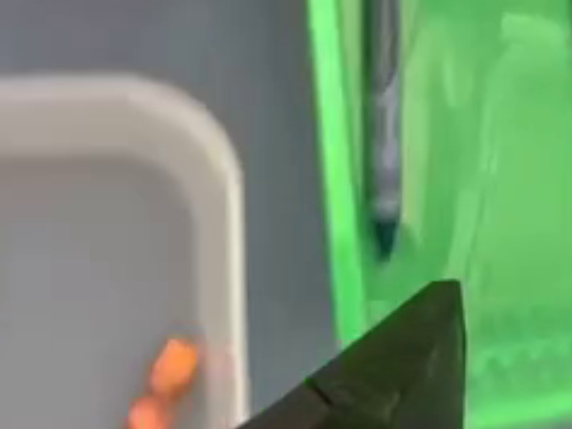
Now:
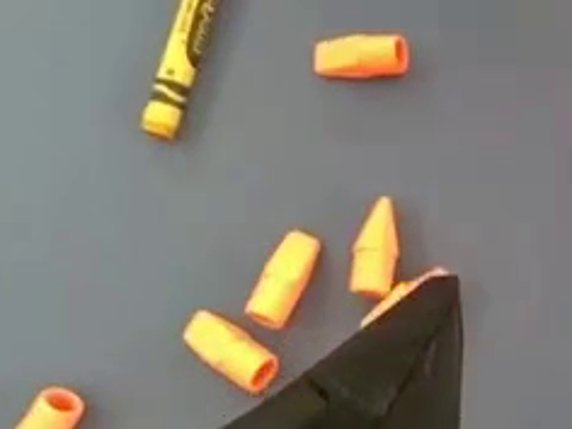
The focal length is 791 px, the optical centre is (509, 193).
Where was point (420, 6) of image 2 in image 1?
out of view
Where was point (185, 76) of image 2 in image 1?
out of view
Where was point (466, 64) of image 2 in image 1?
out of view
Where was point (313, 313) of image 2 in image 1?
out of view
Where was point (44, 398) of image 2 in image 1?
out of view
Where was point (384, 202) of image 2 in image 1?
out of view
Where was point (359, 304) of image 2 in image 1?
out of view
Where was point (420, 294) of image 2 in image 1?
on the gripper
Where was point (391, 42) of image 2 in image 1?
out of view
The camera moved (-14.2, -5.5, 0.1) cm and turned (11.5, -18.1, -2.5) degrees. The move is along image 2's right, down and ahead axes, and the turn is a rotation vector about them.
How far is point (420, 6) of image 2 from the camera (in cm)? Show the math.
In image 1: out of view, so can't triangulate
Estimated depth ≈ 21.7 cm
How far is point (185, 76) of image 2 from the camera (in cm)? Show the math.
In image 1: out of view, so can't triangulate
Estimated depth ≈ 20.2 cm
